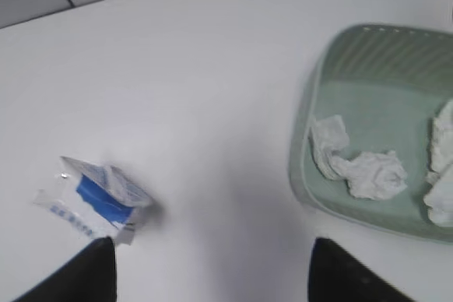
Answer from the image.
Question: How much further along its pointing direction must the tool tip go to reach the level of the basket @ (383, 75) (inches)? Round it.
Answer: 10in.

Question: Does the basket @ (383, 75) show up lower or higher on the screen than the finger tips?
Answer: In the shot, the basket @ (383, 75) appears higher than the finger tips.

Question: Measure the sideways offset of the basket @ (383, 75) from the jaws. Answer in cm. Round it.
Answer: Should be 16cm right.

